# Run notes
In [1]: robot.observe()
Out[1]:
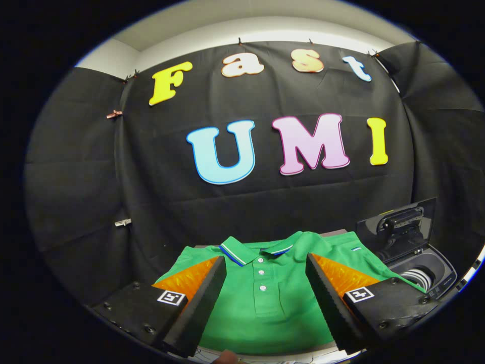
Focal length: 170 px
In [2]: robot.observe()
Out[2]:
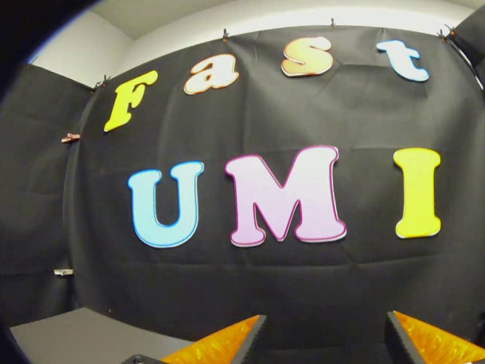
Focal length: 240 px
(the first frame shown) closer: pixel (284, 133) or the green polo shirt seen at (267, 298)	The green polo shirt seen at (267, 298).
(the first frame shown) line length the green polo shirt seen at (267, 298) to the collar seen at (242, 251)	5.5 inches.
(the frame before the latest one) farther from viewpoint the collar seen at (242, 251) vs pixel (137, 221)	Pixel (137, 221).
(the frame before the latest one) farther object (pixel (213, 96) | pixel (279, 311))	Pixel (213, 96).
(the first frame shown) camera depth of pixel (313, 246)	9.6 inches.
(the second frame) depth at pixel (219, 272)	28.1 inches.
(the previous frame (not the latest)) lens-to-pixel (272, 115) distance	28.5 inches.
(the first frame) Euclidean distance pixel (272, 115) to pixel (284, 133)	4.6 inches.
